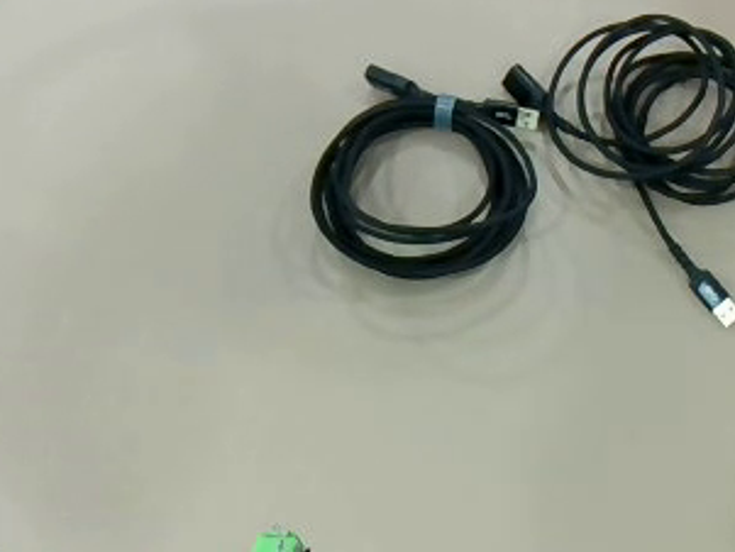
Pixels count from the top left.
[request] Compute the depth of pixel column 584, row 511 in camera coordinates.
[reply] About 0.450 m
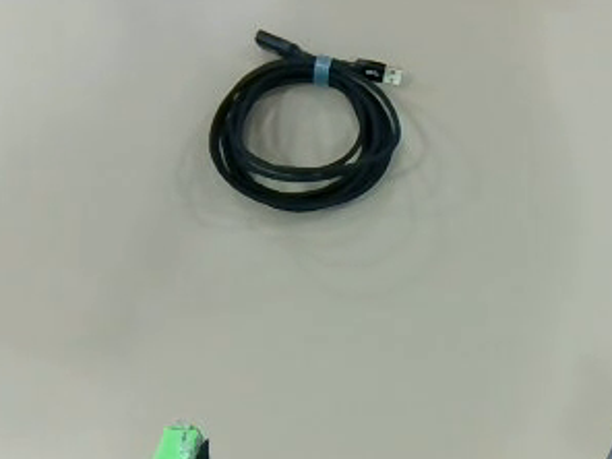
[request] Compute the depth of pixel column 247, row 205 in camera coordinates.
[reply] About 0.516 m
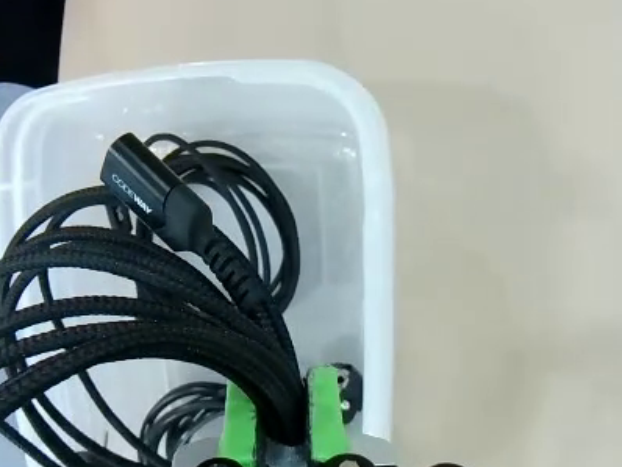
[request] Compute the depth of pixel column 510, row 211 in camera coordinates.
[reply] About 0.328 m
